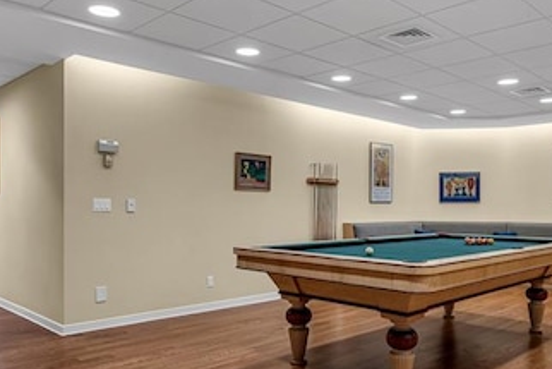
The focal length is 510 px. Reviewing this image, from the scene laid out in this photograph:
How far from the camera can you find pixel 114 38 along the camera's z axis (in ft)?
14.1

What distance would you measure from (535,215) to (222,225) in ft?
16.5

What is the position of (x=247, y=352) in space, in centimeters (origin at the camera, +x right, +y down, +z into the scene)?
(-22, 134, 400)

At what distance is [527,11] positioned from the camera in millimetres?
3554

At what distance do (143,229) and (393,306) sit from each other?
9.91 feet

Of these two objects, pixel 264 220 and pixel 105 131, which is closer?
pixel 105 131

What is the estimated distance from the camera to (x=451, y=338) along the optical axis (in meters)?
4.31

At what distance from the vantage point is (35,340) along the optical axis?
4.46 m

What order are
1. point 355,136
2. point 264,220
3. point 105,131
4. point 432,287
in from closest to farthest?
point 432,287 → point 105,131 → point 264,220 → point 355,136

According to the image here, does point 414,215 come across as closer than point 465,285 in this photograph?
No

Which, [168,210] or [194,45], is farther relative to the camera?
[168,210]

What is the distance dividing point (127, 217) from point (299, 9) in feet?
8.68

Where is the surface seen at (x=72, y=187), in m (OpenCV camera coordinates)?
(-1.80, 0.04, 4.74)

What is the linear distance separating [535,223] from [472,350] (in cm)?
434

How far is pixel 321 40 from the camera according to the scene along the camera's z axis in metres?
4.30

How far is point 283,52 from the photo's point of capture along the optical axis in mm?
4658

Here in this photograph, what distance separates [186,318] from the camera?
5266 millimetres

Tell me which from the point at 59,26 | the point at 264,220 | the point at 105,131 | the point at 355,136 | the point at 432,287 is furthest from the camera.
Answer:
the point at 355,136

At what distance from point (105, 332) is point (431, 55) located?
3.89m

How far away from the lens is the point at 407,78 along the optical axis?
5433 millimetres

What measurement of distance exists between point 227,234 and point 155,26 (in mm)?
2547

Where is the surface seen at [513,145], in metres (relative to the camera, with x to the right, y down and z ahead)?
(3.86, -0.63, 8.04)

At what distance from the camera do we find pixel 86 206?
482cm
